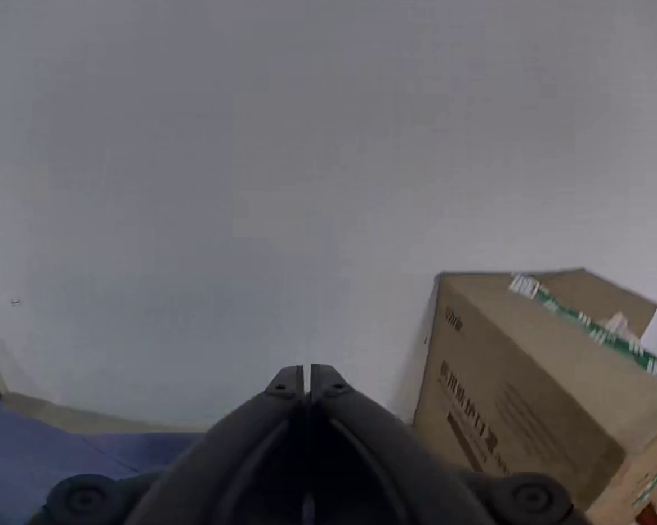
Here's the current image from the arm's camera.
**How far does the camera sit from the spot at pixel (361, 242)?
a: 73.4 cm
b: 46.3 cm
c: 29.3 cm
d: 116.2 cm**
a

**Tell me the distance between the camera and the spot at pixel (357, 338).
a: 39.8 cm
b: 80.9 cm**
b

**Estimate the camera's range to the spot at pixel (65, 337).
a: 46.3 cm
b: 29.1 cm
c: 73.4 cm
d: 116.6 cm**
c

**Find the distance between the spot at pixel (186, 157) and the camera.
a: 106.5 cm
b: 63.7 cm**
b

